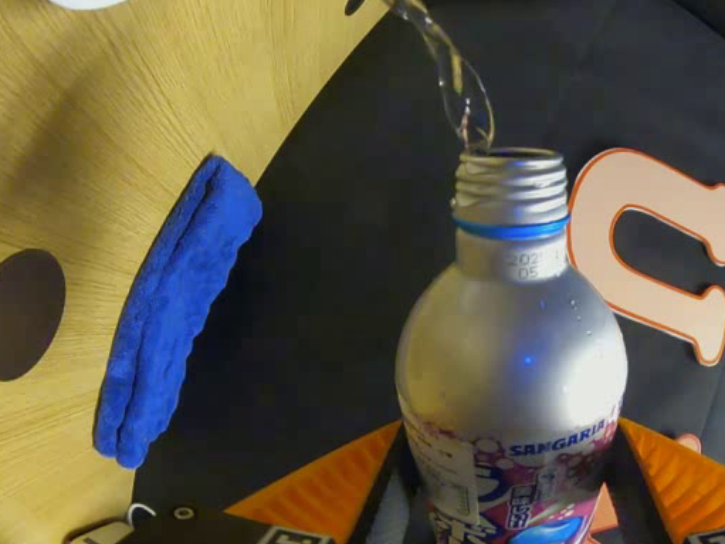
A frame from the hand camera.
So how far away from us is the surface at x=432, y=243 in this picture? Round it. 0.50 m
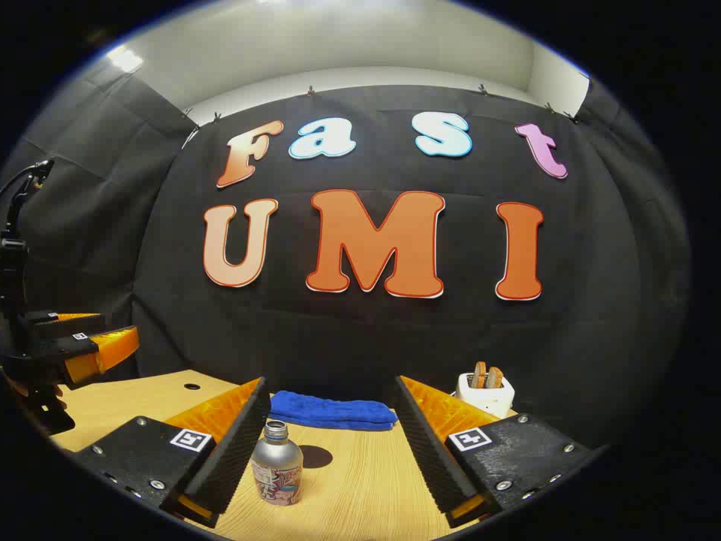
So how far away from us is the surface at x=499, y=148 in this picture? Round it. 0.60 m
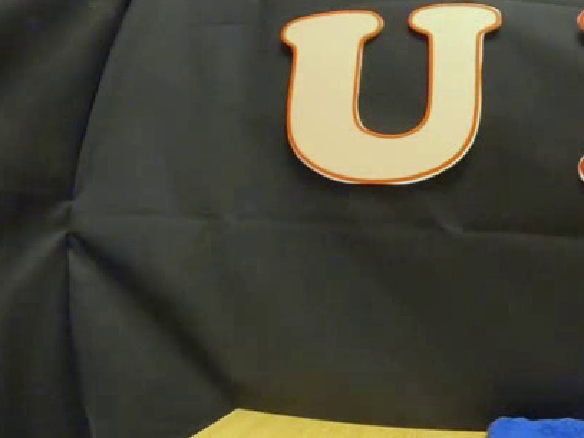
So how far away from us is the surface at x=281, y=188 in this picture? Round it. 0.67 m
